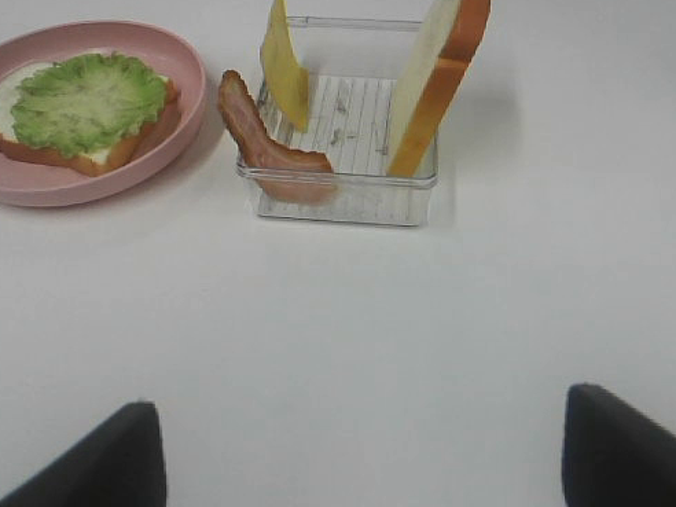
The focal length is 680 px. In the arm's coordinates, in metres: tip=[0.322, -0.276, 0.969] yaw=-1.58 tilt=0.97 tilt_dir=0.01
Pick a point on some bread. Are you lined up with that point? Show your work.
Bread: at (452, 29)
Spot straight below the gripper: below the image
Gap right in the image ≈ 0.062 m
Gap up in the image ≈ 0.310 m
Image right, in the arm's axes = (cos(yaw), sin(yaw)) = (cos(-1.58), sin(-1.58)) = (-0.009, -1.000)
Image up, in the arm's axes = (-sin(yaw), cos(yaw)) = (1.000, -0.009)
Move = gap right × image right + gap up × image up = 0.062 × (-0.009, -1.000) + 0.310 × (1.000, -0.009) = (0.309, -0.065) m
Goal = tip + move = (0.322, -0.276) + (0.309, -0.065) = (0.631, -0.341) m
Distance to move = √(0.309² + (-0.065)²) = 0.316 m
Lined up (within 0.02 m)? 0.316 ≥ 0.02, so no
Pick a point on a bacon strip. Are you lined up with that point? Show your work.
Bacon strip: at (263, 153)
Spot straight below the gripper: below the image
Gap right in the image ≈ -0.058 m
Gap up in the image ≈ 0.276 m
Image right, in the arm's axes = (cos(yaw), sin(yaw)) = (cos(-1.58), sin(-1.58)) = (-0.009, -1.000)
Image up, in the arm's axes = (-sin(yaw), cos(yaw)) = (1.000, -0.009)
Move = gap right × image right + gap up × image up = -0.058 × (-0.009, -1.000) + 0.276 × (1.000, -0.009) = (0.277, 0.056) m
Goal = tip + move = (0.322, -0.276) + (0.277, 0.056) = (0.599, -0.220) m
Distance to move = √(0.277² + 0.056²) = 0.283 m
Lined up (within 0.02 m)? 0.283 ≥ 0.02, so no
